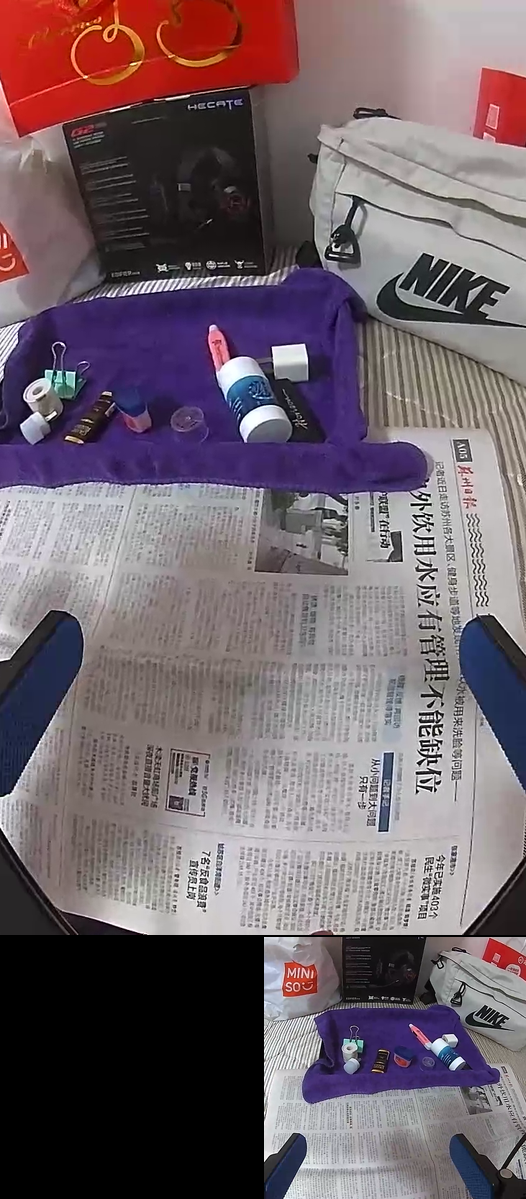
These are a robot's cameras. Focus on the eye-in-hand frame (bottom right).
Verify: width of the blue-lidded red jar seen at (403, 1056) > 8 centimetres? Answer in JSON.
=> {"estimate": false}
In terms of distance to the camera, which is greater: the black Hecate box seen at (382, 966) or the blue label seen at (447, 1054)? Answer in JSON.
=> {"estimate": "black Hecate box"}
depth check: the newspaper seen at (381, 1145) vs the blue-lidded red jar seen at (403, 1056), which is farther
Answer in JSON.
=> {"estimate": "blue-lidded red jar"}
